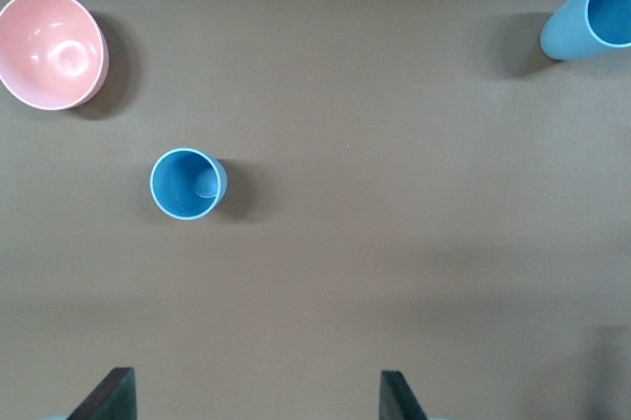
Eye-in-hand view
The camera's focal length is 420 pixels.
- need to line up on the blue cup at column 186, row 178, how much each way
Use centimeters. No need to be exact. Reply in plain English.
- Shift 12 centimeters to the left and 8 centimeters up.
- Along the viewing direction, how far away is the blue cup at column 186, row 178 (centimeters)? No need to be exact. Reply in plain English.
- Roughly 55 centimeters.
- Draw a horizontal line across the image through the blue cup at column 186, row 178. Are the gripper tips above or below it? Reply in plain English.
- The gripper tips appear below the blue cup at column 186, row 178 in the image.
